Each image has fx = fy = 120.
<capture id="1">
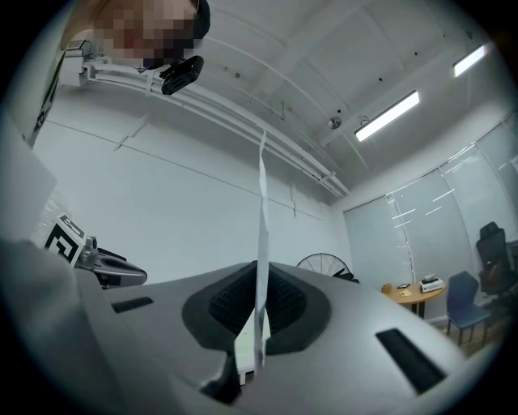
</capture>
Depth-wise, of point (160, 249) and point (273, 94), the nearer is point (160, 249).
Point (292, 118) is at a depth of 211 centimetres.
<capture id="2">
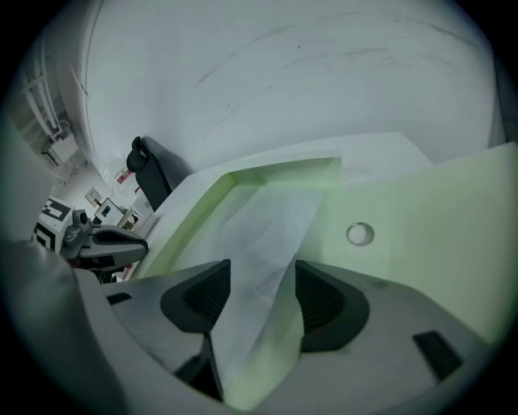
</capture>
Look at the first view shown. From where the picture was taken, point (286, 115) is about 207 centimetres away.
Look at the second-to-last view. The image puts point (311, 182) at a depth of 268 centimetres.
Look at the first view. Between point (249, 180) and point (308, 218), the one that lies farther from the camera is point (308, 218).
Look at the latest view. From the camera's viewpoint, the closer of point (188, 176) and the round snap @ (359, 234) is the round snap @ (359, 234).
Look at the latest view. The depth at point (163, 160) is 68 centimetres.
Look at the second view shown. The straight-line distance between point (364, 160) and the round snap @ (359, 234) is 16 centimetres.
